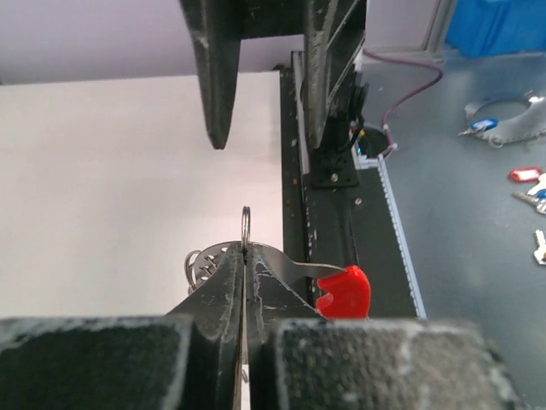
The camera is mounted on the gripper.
is point (543,246) further away than 20 centimetres from cam
True or false?
True
distance from camera to point (373,366)? Measure in cm. A rough figure will do.
3
How far is point (410,305) located from point (332,158)? Measure in cm. A rough figure will do.
25
What's the distance from my viewpoint to point (311,25)? Measure in cm. A rough figure will do.
14
Camera-to-point (201,39) range? Measure in cm. A rough figure will do.
15
What distance separates point (357,43) from point (373,366)? Measure in cm. A rough figure will do.
18
In this picture, how far from the camera is point (332,158)? Measure in cm. A rough figure will do.
59
